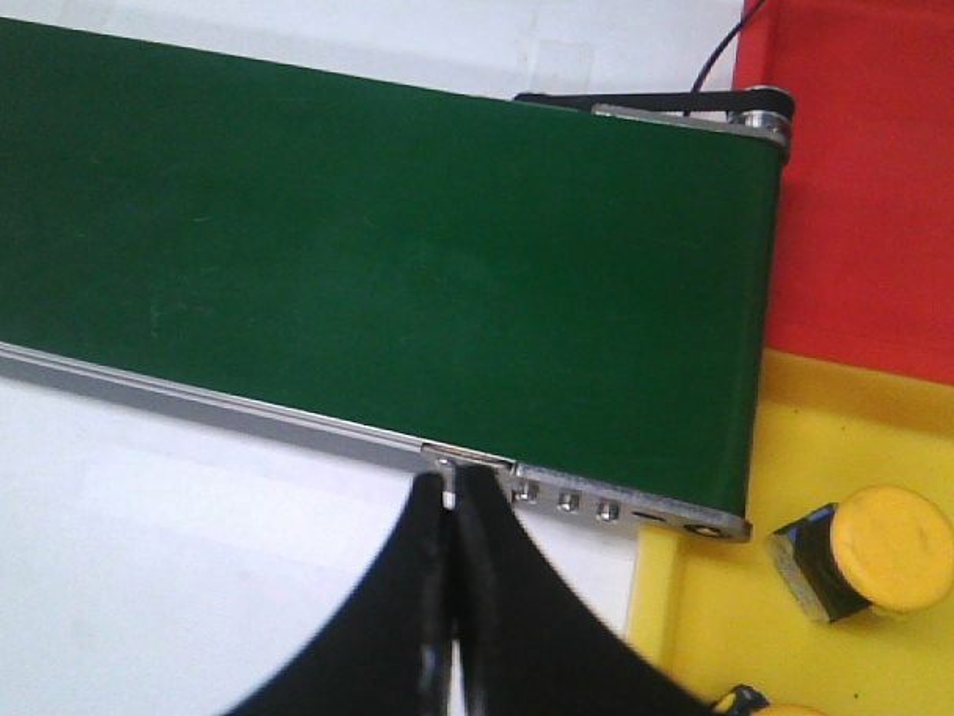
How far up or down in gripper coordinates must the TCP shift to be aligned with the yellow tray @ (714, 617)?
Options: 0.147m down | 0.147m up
0.147m down
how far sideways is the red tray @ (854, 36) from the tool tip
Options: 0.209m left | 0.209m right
0.209m right
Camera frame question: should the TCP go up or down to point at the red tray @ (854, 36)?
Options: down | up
up
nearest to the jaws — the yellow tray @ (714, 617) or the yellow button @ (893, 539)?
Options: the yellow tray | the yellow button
the yellow button
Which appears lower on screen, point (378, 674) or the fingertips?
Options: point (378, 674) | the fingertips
point (378, 674)
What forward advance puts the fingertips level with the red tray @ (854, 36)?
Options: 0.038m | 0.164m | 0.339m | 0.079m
0.339m
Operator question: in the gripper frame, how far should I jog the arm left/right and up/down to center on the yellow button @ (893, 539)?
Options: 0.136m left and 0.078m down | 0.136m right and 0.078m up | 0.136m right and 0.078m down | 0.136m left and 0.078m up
0.136m right and 0.078m down
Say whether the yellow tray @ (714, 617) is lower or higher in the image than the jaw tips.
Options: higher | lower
lower
